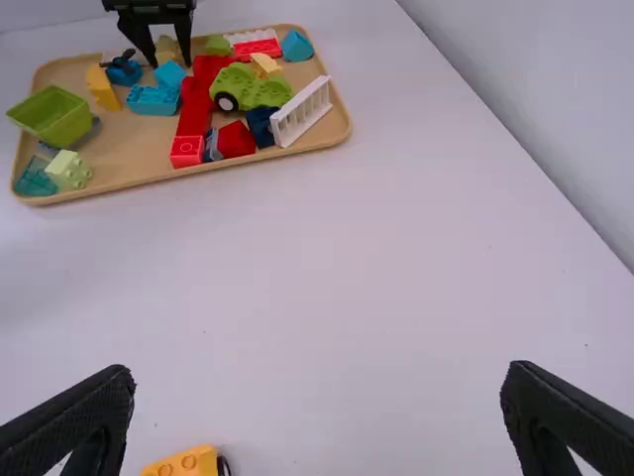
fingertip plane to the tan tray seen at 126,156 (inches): 15
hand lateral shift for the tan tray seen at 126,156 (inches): 9 left
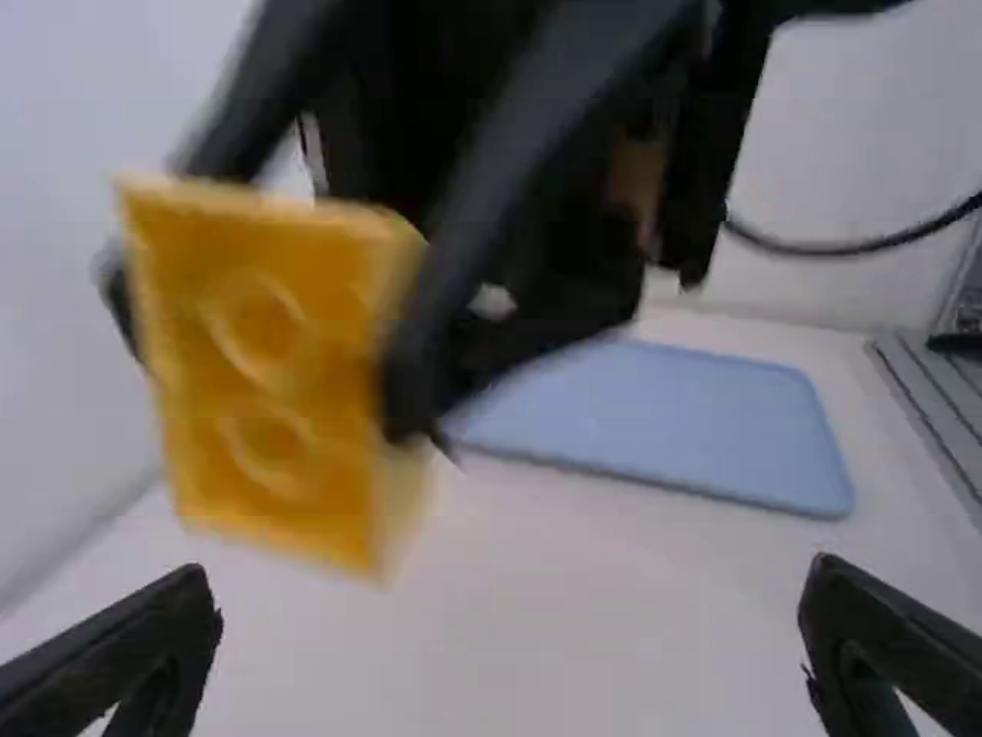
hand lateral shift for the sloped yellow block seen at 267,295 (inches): 1 left
